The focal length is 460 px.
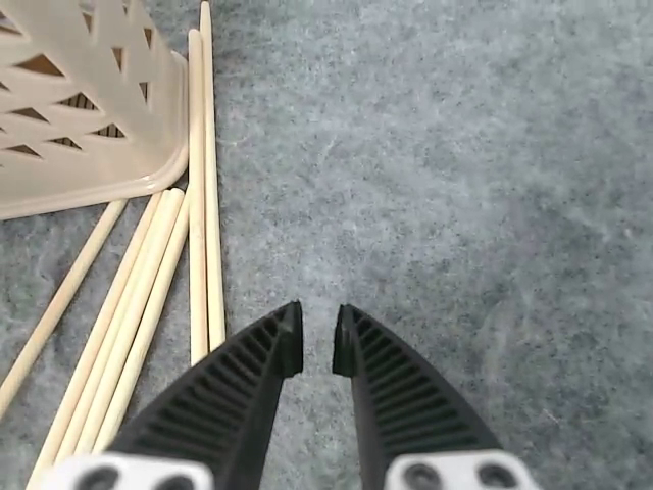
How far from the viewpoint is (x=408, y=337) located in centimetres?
16.0

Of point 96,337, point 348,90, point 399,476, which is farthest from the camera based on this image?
point 348,90

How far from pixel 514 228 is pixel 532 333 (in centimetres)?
3.7

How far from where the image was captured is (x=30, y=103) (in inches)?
5.46

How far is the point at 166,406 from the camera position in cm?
8.8

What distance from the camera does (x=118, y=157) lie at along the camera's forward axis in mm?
170

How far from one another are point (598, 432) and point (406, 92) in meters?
0.140

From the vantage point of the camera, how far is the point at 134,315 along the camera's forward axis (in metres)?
0.171

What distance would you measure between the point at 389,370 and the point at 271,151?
118 millimetres

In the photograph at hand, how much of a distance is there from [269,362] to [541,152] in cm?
13.0

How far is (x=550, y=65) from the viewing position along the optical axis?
18.4cm

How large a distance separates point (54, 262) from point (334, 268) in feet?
0.380

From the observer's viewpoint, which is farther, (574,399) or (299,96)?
(299,96)

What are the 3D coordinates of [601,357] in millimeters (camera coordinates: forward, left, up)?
(148, -85, -36)

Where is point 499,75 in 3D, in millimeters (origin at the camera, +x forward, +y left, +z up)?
(186, -66, 69)

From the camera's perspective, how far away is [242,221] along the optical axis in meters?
0.183

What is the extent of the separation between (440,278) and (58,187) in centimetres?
15.2

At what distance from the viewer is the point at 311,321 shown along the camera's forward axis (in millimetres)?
167

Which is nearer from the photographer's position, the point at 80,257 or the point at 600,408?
the point at 600,408

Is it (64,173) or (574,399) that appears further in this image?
(64,173)

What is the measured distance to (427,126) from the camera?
0.604 feet

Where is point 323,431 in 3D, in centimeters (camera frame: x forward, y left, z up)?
(15.5, 0.4, -6.2)

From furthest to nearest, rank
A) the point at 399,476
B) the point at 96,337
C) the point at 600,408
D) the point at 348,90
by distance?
the point at 348,90 → the point at 96,337 → the point at 600,408 → the point at 399,476
